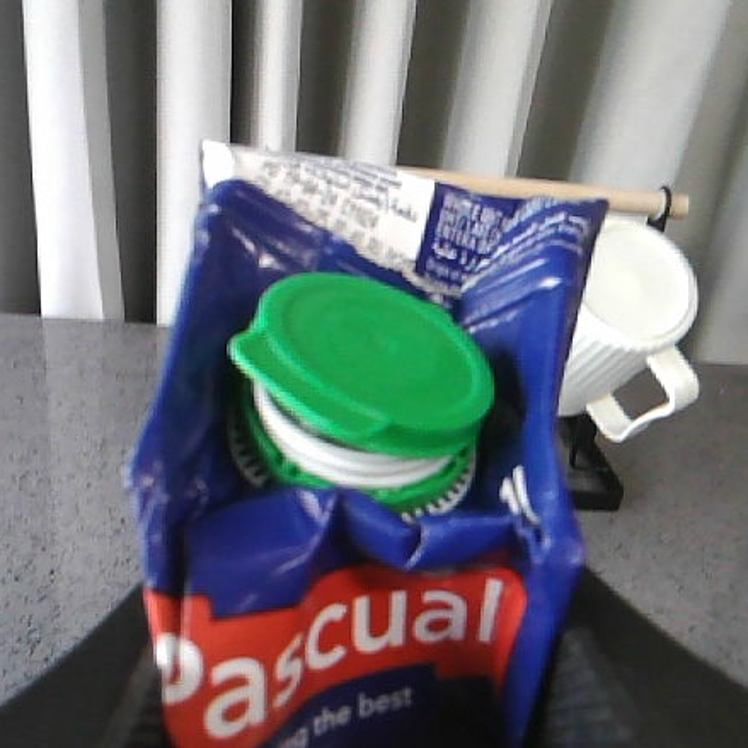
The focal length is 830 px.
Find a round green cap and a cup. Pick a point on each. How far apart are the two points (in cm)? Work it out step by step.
Round green cap: pixel (372, 365), depth: about 8.5 cm
Cup: pixel (638, 307), depth: about 40.8 cm
Offset in the image plane: about 13.2 cm
Depth offset = 40.8 - 8.5 = 32.3 cm
Total distance = sqrt(offset in the image plane^2 + depth offset^2) = sqrt(13.2^2 + 32.3^2) = 34.9 cm
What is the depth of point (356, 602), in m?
0.083
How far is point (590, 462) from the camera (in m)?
0.521
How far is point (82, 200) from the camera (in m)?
0.572
